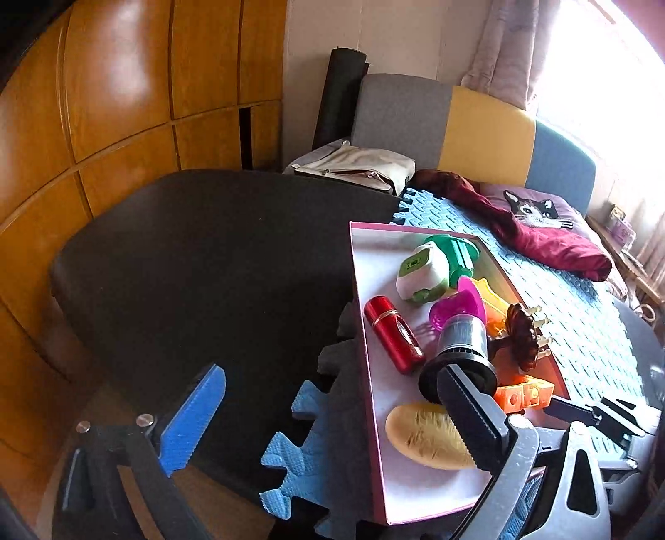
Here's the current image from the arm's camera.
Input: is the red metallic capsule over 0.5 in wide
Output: Yes.
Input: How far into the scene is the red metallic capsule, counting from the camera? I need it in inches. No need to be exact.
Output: 7 in.
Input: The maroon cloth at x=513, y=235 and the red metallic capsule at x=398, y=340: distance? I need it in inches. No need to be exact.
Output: 13 in.
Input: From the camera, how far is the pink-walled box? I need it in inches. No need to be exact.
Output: 5 in.
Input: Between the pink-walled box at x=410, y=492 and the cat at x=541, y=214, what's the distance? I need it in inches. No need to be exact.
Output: 35 in.
